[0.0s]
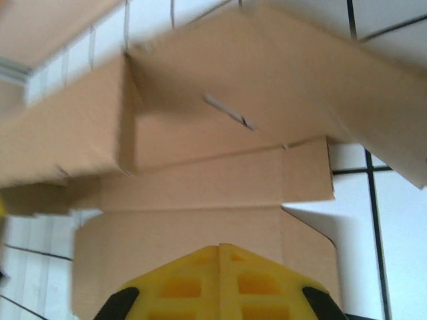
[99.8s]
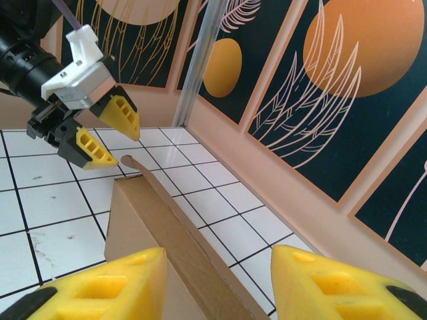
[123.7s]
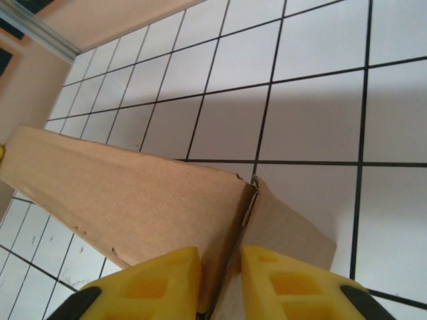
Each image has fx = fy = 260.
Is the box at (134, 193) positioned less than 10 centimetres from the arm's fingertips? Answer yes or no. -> Yes.
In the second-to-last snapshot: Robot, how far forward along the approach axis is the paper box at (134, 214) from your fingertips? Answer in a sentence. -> Depth-wise, along the approach, the paper box at (134, 214) lies in front of the fingers by 17.9 centimetres.
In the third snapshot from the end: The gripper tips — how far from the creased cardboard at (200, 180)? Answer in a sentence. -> The distance from the fingertips to the creased cardboard at (200, 180) is 18.3 centimetres.
